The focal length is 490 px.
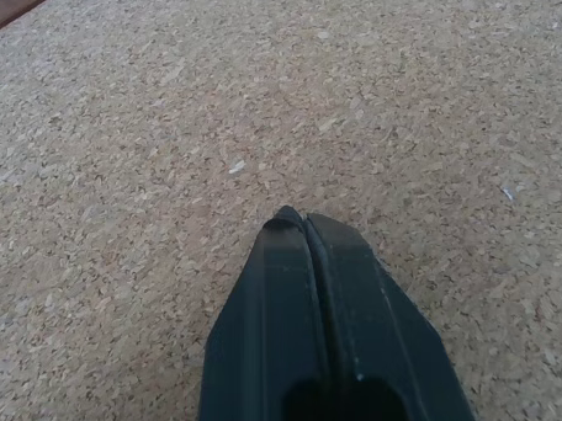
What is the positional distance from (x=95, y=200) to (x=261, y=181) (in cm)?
4.1

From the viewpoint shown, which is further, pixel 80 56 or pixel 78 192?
pixel 80 56

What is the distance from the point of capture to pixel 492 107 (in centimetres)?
12.3

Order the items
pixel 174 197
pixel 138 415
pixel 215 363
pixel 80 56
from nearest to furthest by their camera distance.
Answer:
pixel 215 363, pixel 138 415, pixel 174 197, pixel 80 56

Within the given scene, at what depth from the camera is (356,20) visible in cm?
14.5

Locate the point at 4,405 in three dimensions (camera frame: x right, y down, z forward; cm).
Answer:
(-5.4, 3.8, 9.4)

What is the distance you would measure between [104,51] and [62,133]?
34mm

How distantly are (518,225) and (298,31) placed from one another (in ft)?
0.271

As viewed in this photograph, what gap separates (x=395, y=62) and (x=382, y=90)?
0.038ft

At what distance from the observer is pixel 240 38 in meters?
0.145

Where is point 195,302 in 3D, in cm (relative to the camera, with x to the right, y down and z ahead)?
(-1.8, 1.9, 10.2)

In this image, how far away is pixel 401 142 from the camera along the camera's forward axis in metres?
0.119

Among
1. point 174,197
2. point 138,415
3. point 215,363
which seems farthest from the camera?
point 174,197

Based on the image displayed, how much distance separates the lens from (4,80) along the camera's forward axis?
14.4 centimetres

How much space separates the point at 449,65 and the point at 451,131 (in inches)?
0.93

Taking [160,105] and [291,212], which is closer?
[291,212]

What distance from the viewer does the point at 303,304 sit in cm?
7.0

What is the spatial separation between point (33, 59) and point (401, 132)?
115mm

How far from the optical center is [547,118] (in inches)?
4.72

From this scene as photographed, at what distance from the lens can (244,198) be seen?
11.4 centimetres

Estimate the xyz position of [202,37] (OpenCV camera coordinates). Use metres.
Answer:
(-0.024, -0.053, 0.147)

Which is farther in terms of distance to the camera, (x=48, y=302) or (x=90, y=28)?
(x=90, y=28)

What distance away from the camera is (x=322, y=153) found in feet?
0.393
